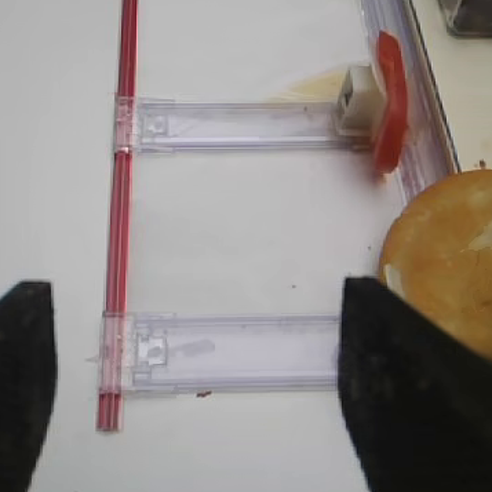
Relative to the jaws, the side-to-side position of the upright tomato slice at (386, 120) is 10 centimeters to the right.
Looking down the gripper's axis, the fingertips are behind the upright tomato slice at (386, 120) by 23 centimeters.
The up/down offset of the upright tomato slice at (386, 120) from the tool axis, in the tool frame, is 3 centimeters down.
